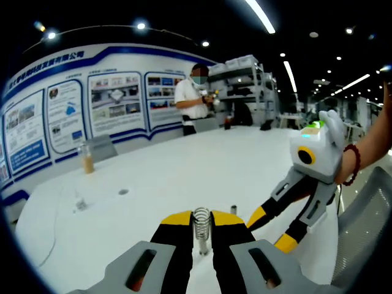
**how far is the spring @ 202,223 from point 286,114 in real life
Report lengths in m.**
5.84

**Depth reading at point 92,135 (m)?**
1.45

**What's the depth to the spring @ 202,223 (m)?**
0.10

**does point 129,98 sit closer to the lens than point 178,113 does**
Yes.

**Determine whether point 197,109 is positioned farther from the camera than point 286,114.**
No.

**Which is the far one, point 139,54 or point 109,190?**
point 139,54

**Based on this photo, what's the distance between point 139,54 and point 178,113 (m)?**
1.45

